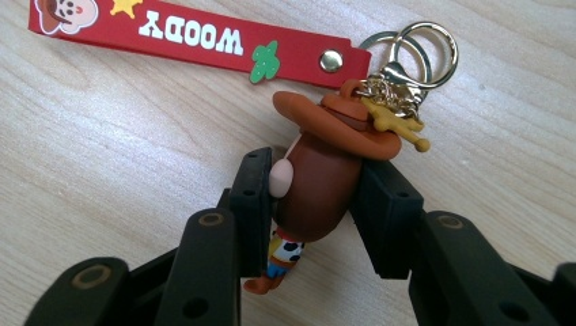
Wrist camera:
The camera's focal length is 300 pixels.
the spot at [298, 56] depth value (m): 0.10
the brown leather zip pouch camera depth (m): Can't see any brown leather zip pouch.
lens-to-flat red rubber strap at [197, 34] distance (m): 0.10
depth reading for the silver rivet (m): 0.10
